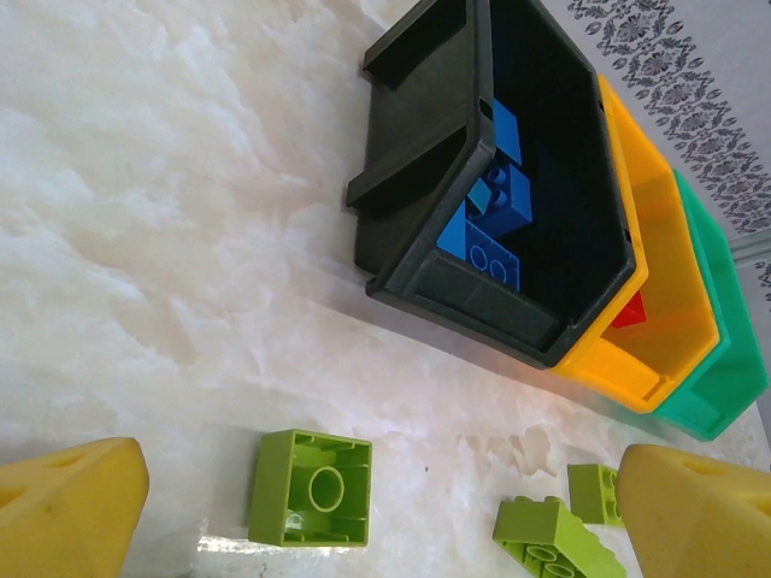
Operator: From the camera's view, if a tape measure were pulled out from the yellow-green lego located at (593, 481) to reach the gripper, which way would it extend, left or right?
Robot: left
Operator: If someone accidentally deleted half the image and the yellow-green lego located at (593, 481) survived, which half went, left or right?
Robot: left
